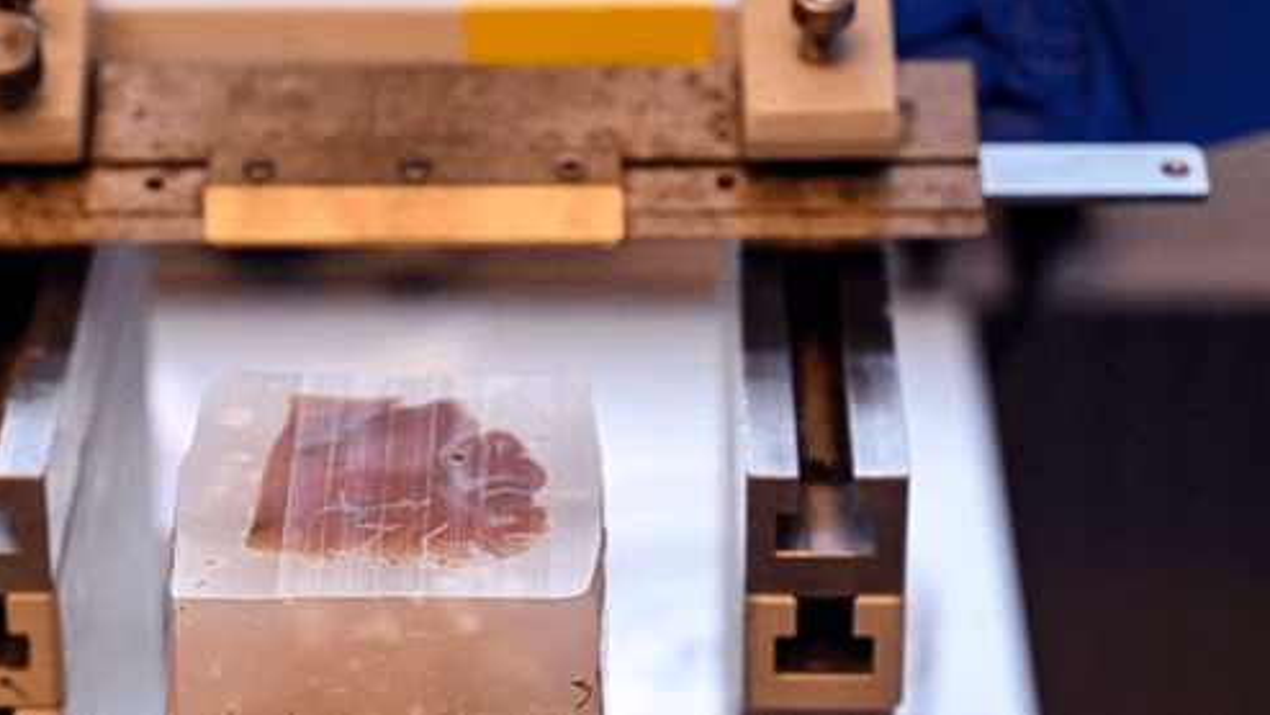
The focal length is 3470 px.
The distance from the camera to the brass screw seen at (821,6) is 791 mm.
The estimated depth of the pink tissue section from the camera is 767 mm.
The camera depth at the point at (566,52) is 819 mm.
